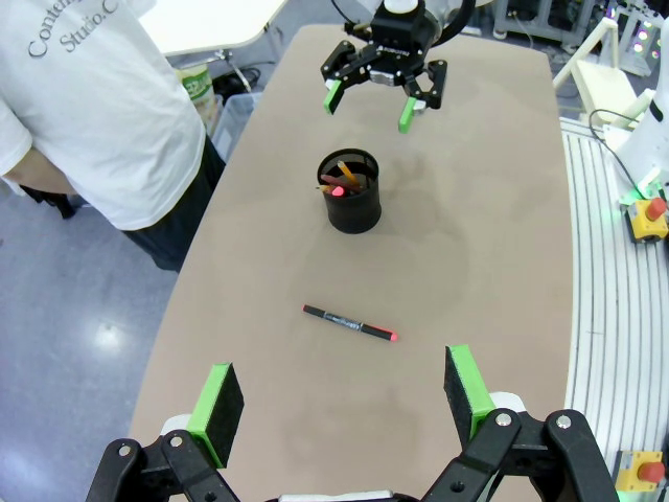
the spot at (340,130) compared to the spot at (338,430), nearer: The spot at (338,430)
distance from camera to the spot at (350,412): 46.6 centimetres
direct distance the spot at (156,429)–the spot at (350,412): 29.2 centimetres
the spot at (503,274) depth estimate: 51.3 centimetres
